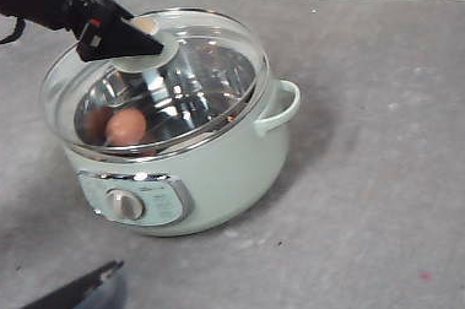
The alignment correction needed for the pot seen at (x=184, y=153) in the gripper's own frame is 11.7 centimeters left and 10.4 centimeters down.
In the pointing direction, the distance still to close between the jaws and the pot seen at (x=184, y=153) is 37.8 centimeters.
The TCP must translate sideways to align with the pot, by 11.7 centimeters left.
